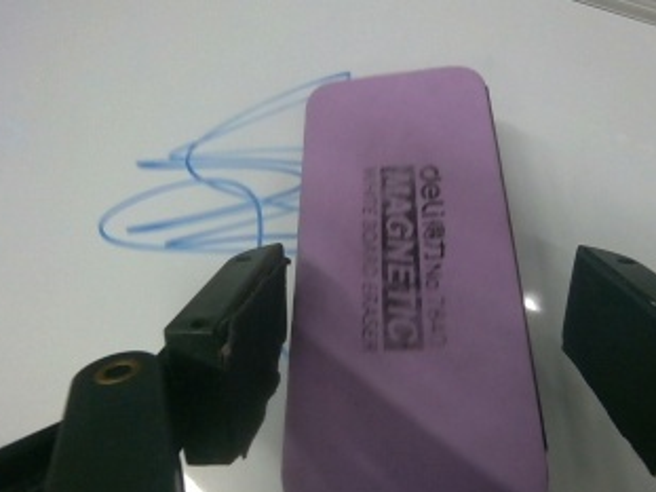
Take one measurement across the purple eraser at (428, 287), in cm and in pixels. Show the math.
Physical size ≈ 4.6 cm
Opposite edges: (296, 287), (519, 287)
Size in pixels = 519 - 296 = 223 px
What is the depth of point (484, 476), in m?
0.074
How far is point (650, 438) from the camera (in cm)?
7.1
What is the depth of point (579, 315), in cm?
9.1
